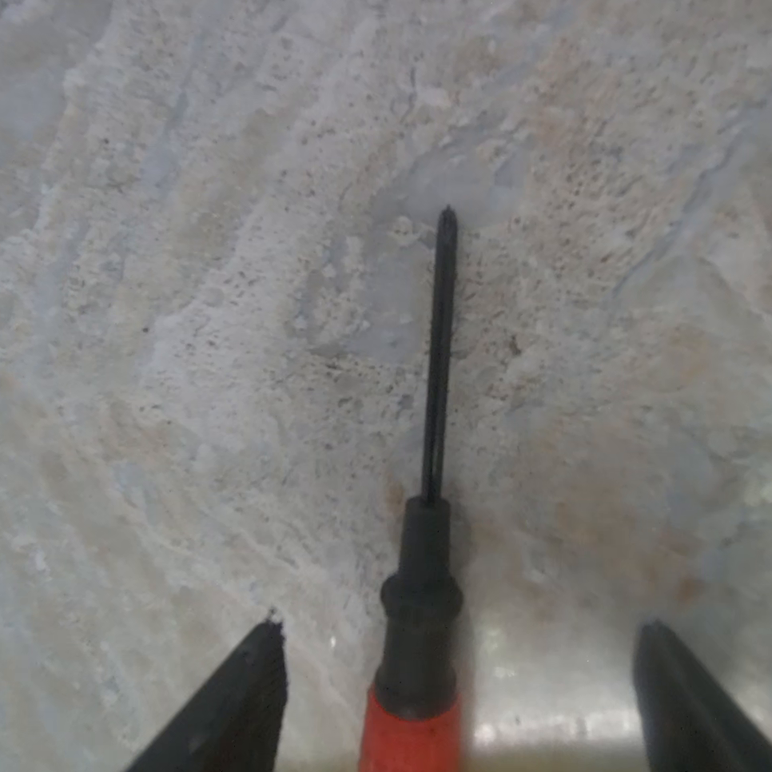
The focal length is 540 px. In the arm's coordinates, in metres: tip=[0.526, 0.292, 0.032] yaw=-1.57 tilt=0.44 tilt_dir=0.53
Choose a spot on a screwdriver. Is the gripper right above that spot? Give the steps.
Screwdriver: at (410, 739)
Spot straight below the gripper: (476, 608)
Offset right in the image ≈ -0.010 m
Offset up in the image ≈ -0.018 m
Image right, in the arm's axes = (cos(yaw), sin(yaw)) = (cos(-1.57), sin(-1.57)) = (0.001, -1.000)
Image up, in the arm's axes = (-sin(yaw), cos(yaw)) = (1.000, 0.001)
Move = offset right × image right + offset up × image up = -0.010 × (0.001, -1.000) + (-0.018) × (1.000, 0.001) = (-0.018, 0.010) m
Goal = tip + move = (0.526, 0.292) + (-0.018, 0.010) = (0.508, 0.302) m
Length of the move = √((-0.018)² + 0.010²) = 0.021 m
Lined up (within 0.02 m)? 0.021 ≥ 0.02, so no
